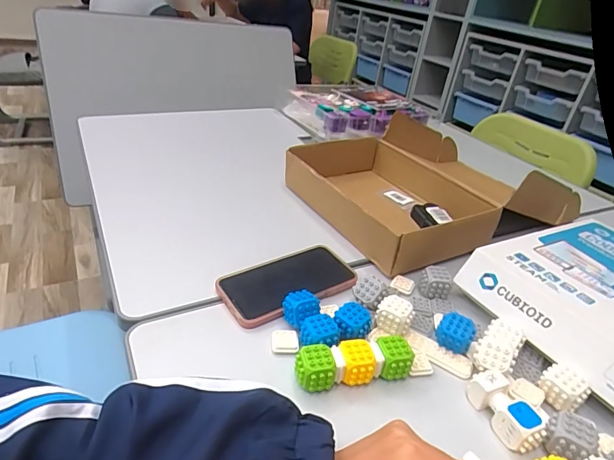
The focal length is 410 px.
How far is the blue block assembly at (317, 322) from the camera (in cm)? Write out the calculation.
Opposite edges: (283, 317), (371, 319)
Physical span: about 9.3 cm
Span in pixels = sqrt((371 - 283)^2 + (319 - 317)^2) = 88 px
Distance = focal length * physical span / span in pixels = 410 * 9.3 / 88 = 43.3 cm
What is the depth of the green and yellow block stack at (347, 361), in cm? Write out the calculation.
Opposite edges: (294, 371), (414, 355)
Physical span: about 11.9 cm
Span in pixels = sqrt((414 - 294)^2 + (371 - 355)^2) = 121 px
Distance = focal length * physical span / span in pixels = 410 * 11.9 / 121 = 40.3 cm
